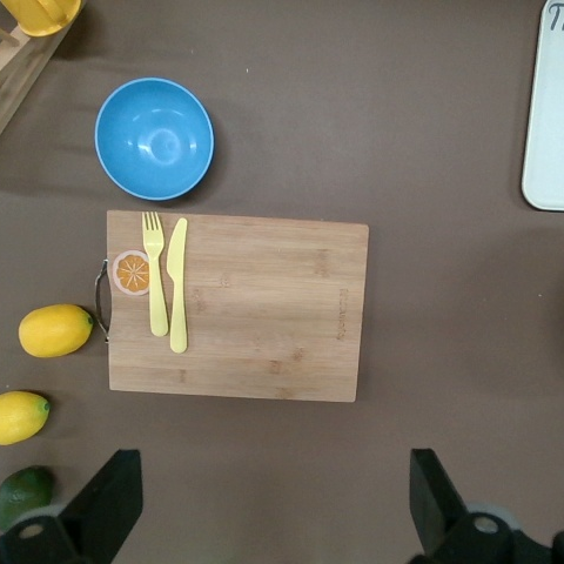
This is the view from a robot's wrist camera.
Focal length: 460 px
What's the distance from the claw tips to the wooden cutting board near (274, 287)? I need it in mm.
Approx. 429 mm

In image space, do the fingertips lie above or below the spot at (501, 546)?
Above

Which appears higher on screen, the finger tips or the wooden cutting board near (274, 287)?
The wooden cutting board near (274, 287)

